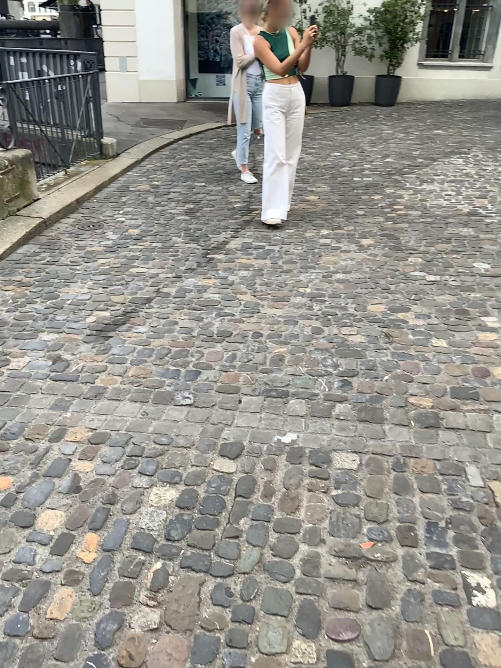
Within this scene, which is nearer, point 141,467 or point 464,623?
point 464,623

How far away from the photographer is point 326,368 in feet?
9.06

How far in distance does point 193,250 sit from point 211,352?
1559mm

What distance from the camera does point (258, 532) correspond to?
1.86m

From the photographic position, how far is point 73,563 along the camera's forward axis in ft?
5.74

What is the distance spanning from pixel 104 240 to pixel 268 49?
6.78ft

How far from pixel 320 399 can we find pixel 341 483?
1.78 ft

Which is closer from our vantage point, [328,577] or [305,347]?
[328,577]

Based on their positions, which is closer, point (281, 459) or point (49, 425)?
point (281, 459)

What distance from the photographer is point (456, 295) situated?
135 inches

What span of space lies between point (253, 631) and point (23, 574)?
28.9 inches

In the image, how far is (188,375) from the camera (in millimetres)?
2736

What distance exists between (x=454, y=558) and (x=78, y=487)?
1.32m

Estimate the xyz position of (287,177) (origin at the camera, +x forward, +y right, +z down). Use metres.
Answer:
(4.71, 0.32, -1.27)

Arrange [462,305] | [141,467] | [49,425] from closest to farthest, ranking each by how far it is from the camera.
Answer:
[141,467]
[49,425]
[462,305]

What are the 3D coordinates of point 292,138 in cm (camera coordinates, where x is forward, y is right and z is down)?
(466, 36, -158)

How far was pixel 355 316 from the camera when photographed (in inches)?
127

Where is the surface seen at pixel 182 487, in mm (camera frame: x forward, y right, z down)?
(2061, -248, 598)

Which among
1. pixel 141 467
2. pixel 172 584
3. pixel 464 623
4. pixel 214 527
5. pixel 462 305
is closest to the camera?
pixel 464 623

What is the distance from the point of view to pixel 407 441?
2.28 meters

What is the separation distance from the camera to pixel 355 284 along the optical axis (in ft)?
11.9

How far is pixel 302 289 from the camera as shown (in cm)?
359

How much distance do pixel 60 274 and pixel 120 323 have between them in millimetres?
1002
